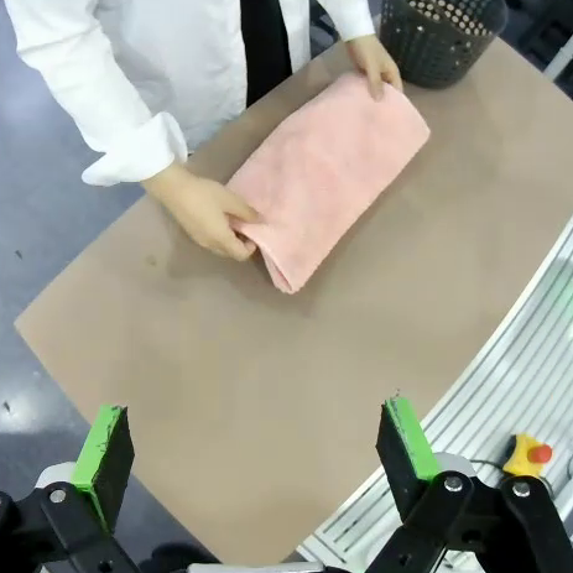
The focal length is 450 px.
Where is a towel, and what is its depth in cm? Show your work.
Pixel: (332, 175)
Endpoints: (272, 133), (364, 212)
Size in pixels = √((364 - 272)² + (212 - 133)²) = 121 px
Actual size ≈ 19.6 cm
Distance from the camera = focal length · actual size / size in pixels = 450 · 19.6 / 121 = 72.9 cm
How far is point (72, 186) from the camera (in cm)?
174.2
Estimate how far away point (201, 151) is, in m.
0.782
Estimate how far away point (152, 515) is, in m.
1.450
